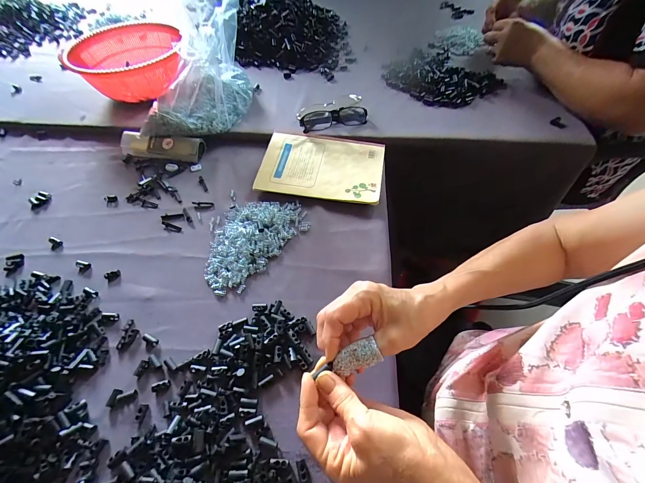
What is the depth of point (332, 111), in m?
0.530
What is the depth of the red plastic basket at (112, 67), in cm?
60.5
